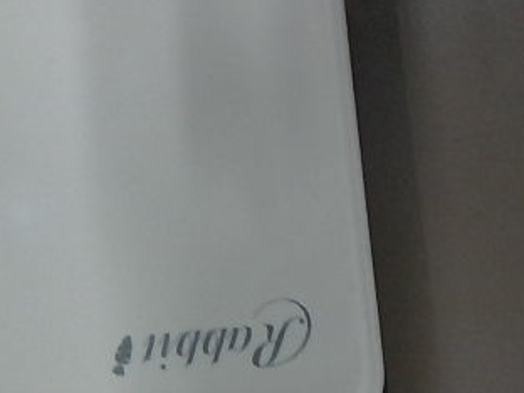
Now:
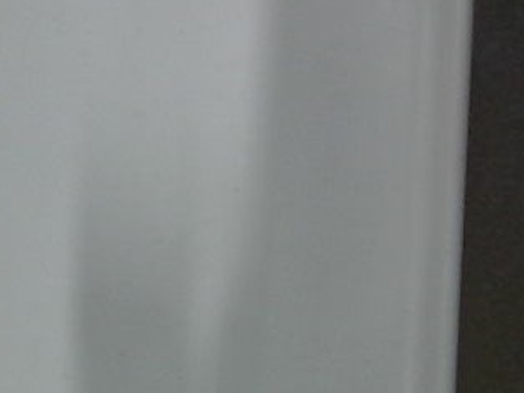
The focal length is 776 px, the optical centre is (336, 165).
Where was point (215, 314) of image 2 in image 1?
[289, 243]
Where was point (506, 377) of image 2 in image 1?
[453, 256]
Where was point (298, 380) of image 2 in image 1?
[339, 273]
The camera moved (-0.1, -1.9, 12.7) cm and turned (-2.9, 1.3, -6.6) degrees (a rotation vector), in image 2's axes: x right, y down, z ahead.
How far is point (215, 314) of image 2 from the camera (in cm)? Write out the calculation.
Match in image 1: (289, 243)
Lens distortion: small
Corrected for the turn = (289, 243) rotated by (2.9, -1.3, 6.6) degrees = (265, 197)
Shift in y = 197 - 314 = -117 px
Pixels from centre = 197 - 165 = 32 px
Depth = (focal length * move down - pixels from centre * move ahead) / shift = (776 * (-1.9) - 32 * 12.7) / (-117) = (-1474.4 - 406.4) / (-117) = -1880.8 / (-117) = 16.1 cm
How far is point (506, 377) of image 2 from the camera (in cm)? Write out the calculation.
Match in image 1: (453, 256)
Lens distortion: small
Corrected for the turn = (453, 256) rotated by (2.9, -1.3, 6.6) degrees = (426, 228)
Shift in y = 228 - 377 = -149 px
Pixels from centre = 228 - 165 = 63 px
Depth = (focal length * move down - pixels from centre * move ahead) / shift = (776 * (-1.9) - 63 * 12.7) / (-149) = (-1474.4 - 800.1) / (-149) = -2274.5 / (-149) = 15.3 cm
